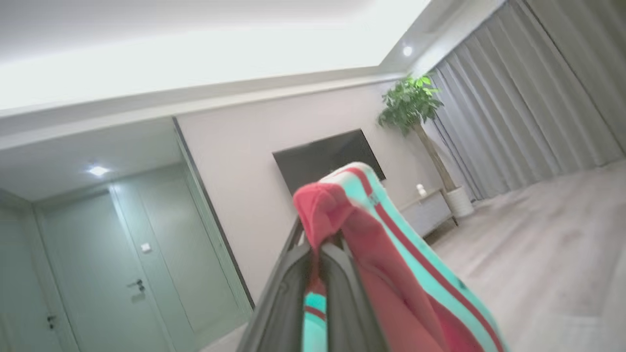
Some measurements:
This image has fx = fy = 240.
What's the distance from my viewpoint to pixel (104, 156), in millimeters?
Looks like 2460 mm.
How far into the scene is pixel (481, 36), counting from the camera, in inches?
110.7 in.
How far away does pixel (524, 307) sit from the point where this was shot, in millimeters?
It's about 1059 mm away.
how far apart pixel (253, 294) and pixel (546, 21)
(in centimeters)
That's roughly 393.2 cm.
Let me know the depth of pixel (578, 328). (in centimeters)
I'd say 81.1 cm.
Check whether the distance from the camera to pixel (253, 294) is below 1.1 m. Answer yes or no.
no
